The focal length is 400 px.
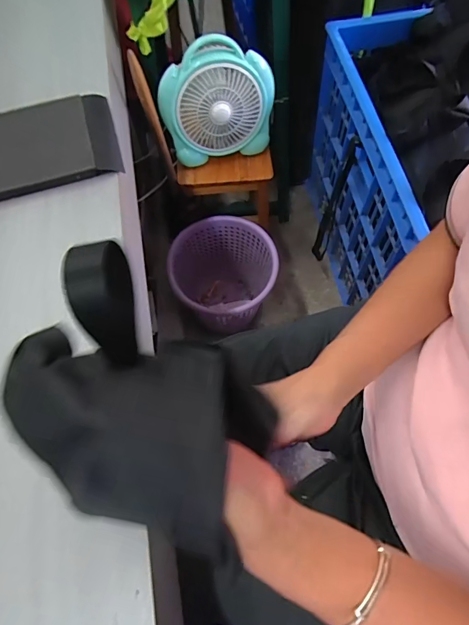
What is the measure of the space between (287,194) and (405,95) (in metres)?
0.543

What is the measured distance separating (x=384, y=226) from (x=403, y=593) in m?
0.665

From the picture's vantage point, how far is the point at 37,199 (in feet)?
1.702

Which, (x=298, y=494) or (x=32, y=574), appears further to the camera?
(x=298, y=494)

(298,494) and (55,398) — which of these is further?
(298,494)

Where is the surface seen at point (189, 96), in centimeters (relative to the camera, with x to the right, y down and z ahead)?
(-9.1, -43.6, 79.5)

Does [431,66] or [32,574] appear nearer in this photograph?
[32,574]

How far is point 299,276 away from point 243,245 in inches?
10.35

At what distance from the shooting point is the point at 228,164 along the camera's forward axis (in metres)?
0.929

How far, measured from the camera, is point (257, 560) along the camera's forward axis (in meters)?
0.237

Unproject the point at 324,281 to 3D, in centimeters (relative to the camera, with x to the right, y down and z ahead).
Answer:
(28.5, -9.8, 125.4)

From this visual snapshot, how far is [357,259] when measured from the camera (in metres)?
0.974

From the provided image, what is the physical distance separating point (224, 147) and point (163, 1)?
28.7 cm

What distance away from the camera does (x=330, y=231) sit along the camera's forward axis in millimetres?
1133

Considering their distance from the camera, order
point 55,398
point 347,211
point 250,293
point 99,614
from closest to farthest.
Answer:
point 55,398
point 99,614
point 347,211
point 250,293

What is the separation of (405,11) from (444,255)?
2.649 ft

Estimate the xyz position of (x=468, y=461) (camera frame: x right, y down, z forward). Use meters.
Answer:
(0.171, 0.109, 0.291)

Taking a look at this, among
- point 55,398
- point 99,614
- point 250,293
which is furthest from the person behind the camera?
point 250,293

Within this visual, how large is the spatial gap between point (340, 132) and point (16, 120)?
0.709 m

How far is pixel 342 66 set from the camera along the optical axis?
84.7cm

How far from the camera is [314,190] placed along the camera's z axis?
124.7 cm

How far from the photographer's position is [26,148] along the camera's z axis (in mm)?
609

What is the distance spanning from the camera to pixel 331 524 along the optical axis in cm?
27.6
